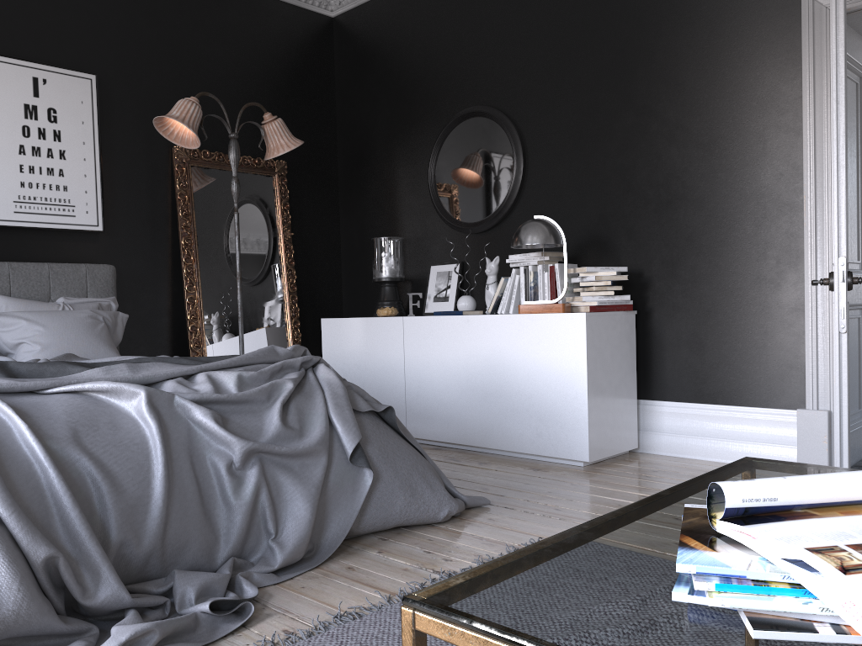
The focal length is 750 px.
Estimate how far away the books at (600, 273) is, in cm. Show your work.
Edge pixels: (578, 274), (620, 273)
Physical size ≈ 25.8 cm
Size in pixels = sqrt((620 - 578)^2 + (274 - 273)^2) = 42 px
Depth = focal length * physical size / size in pixels = 750 * 25.8 / 42 = 460.7 cm
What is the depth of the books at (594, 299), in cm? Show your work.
Edge pixels: (566, 300), (630, 299)
Physical size ≈ 39.3 cm
Size in pixels = sqrt((630 - 566)^2 + (300 - 299)^2) = 64 px
Depth = focal length * physical size / size in pixels = 750 * 39.3 / 64 = 460.5 cm
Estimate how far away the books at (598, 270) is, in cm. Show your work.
Edge pixels: (569, 270), (627, 270)
Physical size ≈ 35.2 cm
Size in pixels = 627 - 569 = 58 px
Depth = focal length * physical size / size in pixels = 750 * 35.2 / 58 = 455.2 cm
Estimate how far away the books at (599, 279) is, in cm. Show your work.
Edge pixels: (571, 279), (628, 277)
Physical size ≈ 34.6 cm
Size in pixels = sqrt((628 - 571)^2 + (279 - 277)^2) = 57 px
Depth = focal length * physical size / size in pixels = 750 * 34.6 / 57 = 455.3 cm
